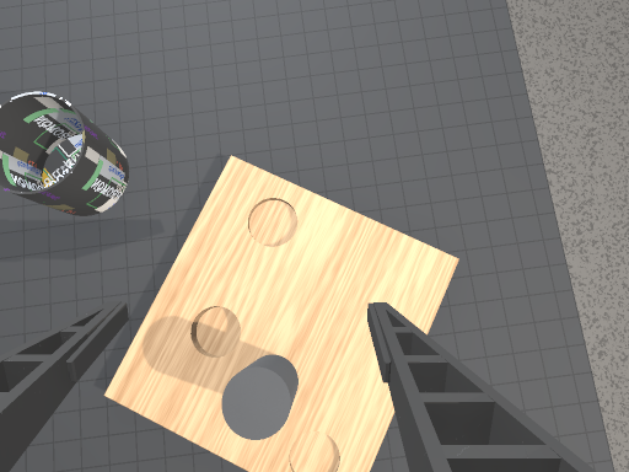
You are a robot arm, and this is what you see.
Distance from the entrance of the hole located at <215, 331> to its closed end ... 13 mm
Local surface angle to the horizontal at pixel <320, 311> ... 0 degrees
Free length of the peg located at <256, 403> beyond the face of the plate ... 68 mm
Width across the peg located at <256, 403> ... 34 mm
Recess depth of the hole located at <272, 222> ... 6 mm
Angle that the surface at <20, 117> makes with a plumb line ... 0 degrees
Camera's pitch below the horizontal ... 80 degrees
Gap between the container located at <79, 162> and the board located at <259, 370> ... 62 mm
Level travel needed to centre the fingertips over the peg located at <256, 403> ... 44 mm
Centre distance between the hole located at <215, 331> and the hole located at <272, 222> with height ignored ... 81 mm
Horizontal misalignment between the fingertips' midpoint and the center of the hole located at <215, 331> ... 44 mm
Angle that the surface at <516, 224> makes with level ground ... 0 degrees
